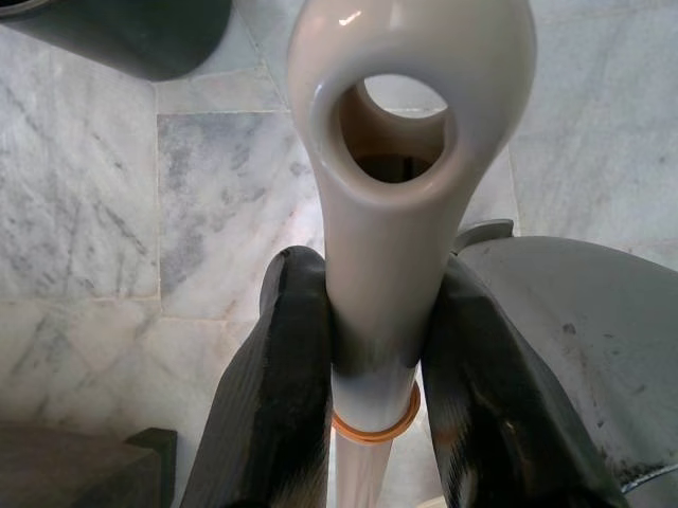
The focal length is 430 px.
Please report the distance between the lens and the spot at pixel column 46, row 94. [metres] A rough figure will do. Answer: around 0.71 metres
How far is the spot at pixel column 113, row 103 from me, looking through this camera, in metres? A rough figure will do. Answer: around 0.70 metres
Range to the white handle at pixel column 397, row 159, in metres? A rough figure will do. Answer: around 0.06 metres
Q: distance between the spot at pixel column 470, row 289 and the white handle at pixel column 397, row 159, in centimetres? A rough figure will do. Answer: around 3 centimetres
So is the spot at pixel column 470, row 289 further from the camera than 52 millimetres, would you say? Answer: yes
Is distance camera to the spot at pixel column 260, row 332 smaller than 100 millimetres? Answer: yes
